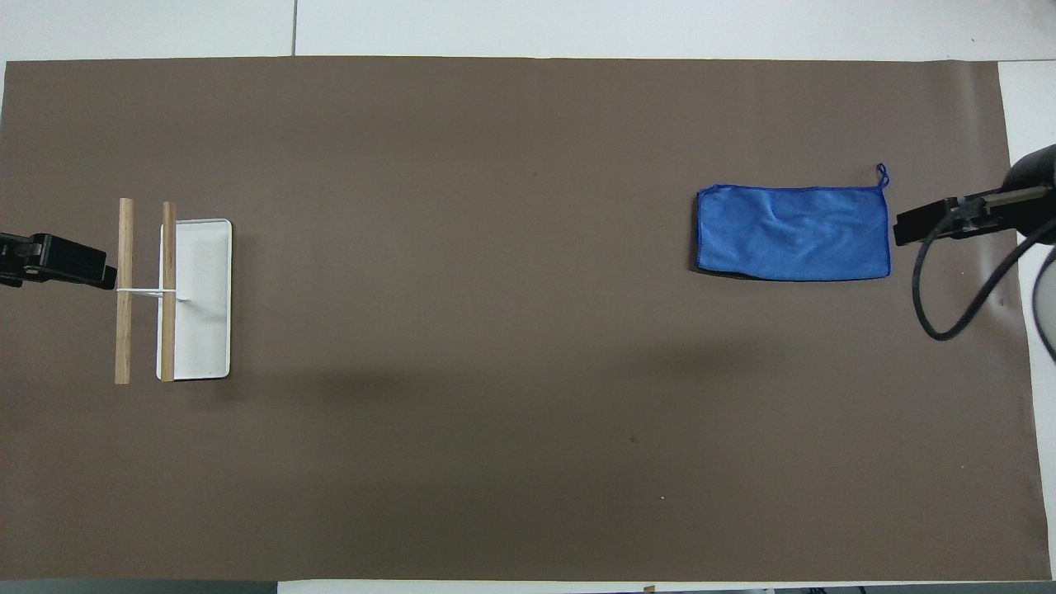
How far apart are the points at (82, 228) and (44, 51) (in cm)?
30.9
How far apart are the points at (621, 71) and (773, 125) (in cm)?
25.2
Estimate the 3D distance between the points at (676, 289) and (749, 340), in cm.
13.3
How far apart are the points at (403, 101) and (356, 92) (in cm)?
7.5
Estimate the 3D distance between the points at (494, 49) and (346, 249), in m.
0.40
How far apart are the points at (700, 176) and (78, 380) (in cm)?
98.9
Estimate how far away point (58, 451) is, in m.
0.84
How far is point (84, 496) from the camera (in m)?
0.82
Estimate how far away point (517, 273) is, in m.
0.86
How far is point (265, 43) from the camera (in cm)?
90.6
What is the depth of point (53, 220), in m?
0.88
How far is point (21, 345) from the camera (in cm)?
84.7
